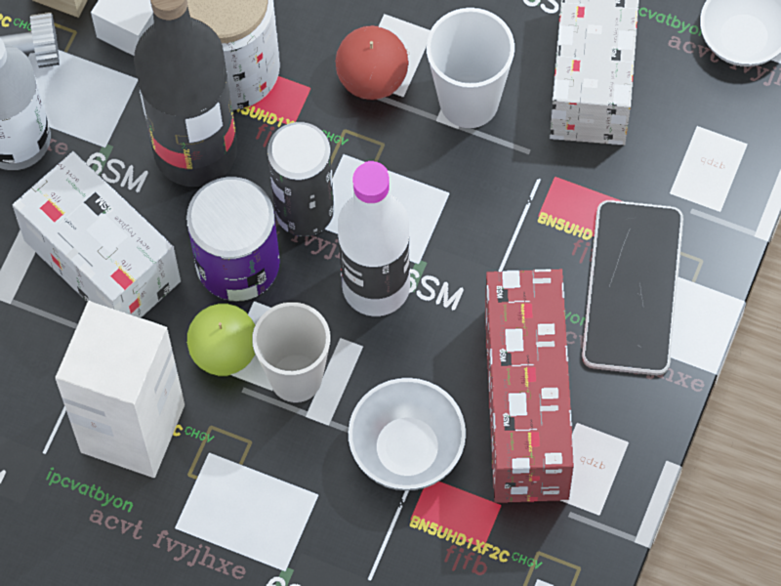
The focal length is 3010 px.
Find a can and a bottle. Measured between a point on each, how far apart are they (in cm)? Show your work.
Can: pixel (301, 179), depth ≈ 255.3 cm
Bottle: pixel (374, 244), depth ≈ 250.6 cm
Gap across the image ≈ 8.4 cm
Depth gap = 255.3 - 250.6 = 4.7 cm
Straight-line distance = √(gap across the image² + depth gap²) = √(8.4² + 4.7²) = 9.6 cm
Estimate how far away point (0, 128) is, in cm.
261.9
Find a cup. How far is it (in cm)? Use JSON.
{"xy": [470, 64], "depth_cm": 270.9}
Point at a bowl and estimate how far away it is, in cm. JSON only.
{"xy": [743, 29], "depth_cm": 273.8}
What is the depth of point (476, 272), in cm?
265.9
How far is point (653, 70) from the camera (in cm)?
272.9
